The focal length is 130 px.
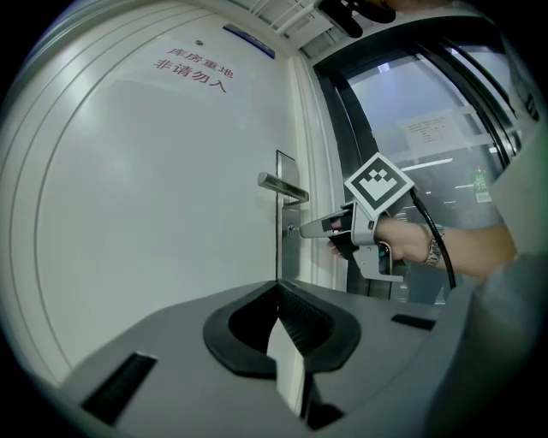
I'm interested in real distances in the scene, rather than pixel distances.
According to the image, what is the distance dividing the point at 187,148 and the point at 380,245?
323mm

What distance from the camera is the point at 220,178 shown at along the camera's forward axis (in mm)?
210

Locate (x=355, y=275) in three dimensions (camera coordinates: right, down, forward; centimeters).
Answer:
(36.3, 26.4, 49.6)

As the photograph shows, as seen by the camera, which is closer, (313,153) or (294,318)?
(294,318)

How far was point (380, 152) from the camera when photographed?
20.19 inches

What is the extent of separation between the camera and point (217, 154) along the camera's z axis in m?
0.209

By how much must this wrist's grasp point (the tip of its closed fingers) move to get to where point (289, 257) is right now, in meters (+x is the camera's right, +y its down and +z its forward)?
(0.027, 0.039, 0.181)

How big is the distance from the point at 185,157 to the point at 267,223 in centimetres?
19.3

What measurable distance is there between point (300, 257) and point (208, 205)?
23.7 centimetres

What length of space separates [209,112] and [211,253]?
266 millimetres

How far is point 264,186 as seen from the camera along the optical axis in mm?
198

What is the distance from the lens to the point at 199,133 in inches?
7.38

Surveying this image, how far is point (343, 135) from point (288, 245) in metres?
0.676

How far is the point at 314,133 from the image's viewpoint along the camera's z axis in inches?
15.12

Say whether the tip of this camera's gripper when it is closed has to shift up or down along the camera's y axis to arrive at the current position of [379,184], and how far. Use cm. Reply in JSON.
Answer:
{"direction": "up", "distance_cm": 9.3}

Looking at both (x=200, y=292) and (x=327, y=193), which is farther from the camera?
(x=327, y=193)

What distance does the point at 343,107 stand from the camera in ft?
2.030

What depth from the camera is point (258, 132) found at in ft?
0.900

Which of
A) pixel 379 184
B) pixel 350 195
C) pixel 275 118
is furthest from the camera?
pixel 350 195

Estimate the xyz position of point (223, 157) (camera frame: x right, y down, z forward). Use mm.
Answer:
(-94, -109, 215)

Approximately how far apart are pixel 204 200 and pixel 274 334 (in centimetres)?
32.0

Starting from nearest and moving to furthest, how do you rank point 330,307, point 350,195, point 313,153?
point 330,307 < point 313,153 < point 350,195

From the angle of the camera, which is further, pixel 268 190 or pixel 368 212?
pixel 268 190

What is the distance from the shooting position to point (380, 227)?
144 mm

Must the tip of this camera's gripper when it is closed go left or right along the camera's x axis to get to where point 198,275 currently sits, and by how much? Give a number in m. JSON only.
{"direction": "left", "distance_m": 0.123}

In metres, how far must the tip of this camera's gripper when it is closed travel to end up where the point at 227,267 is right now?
0.131

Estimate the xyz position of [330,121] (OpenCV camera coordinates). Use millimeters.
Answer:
(305, -530, 585)
